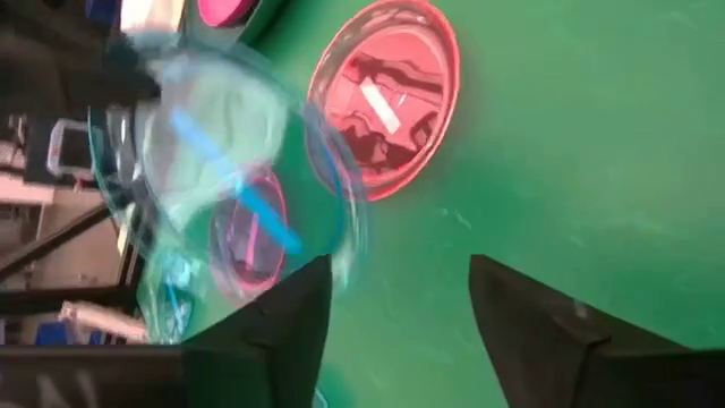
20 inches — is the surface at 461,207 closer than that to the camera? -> yes
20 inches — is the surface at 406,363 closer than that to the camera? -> yes
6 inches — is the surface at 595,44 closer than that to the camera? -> no
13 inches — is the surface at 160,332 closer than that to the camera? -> no
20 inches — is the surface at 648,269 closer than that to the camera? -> yes
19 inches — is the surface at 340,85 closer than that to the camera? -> yes
